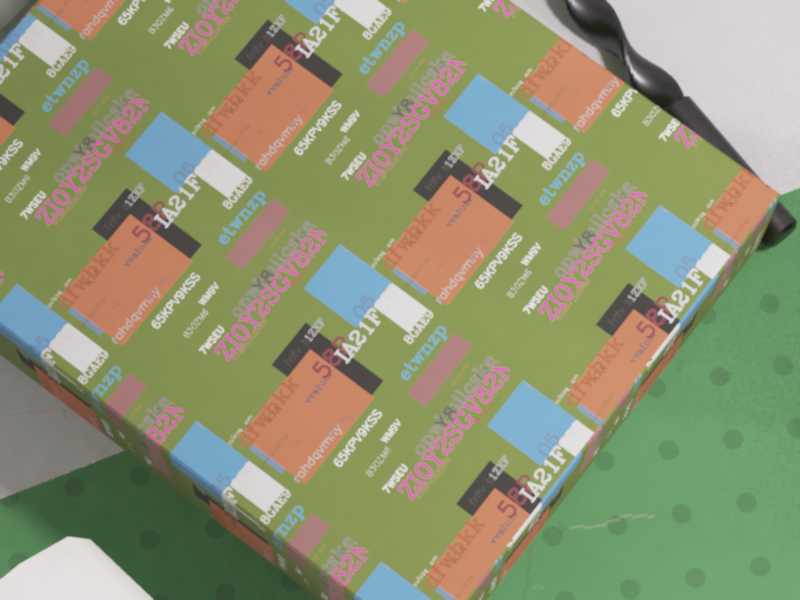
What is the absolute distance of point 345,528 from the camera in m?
0.801

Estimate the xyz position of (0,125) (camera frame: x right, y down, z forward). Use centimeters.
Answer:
(-11.7, -5.1, 83.3)

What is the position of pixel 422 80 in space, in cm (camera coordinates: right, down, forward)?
(0.7, -6.5, 83.8)

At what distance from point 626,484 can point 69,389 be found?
0.171 meters

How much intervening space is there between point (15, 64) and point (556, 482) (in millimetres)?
202

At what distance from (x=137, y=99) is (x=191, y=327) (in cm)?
7.1

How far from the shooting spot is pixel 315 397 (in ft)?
2.662

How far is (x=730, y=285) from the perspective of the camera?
0.880 m

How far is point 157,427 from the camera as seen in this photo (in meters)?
0.809

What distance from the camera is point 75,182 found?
82.8 cm

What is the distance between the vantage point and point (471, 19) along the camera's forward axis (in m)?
0.843

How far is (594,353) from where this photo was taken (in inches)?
32.11

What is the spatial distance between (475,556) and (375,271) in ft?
0.289

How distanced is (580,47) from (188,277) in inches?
6.31

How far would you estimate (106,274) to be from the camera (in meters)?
0.821

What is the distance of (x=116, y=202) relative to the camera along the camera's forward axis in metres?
0.827

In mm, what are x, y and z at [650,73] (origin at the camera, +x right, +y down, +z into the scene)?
(78, -71, 888)

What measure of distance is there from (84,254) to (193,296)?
0.112 ft
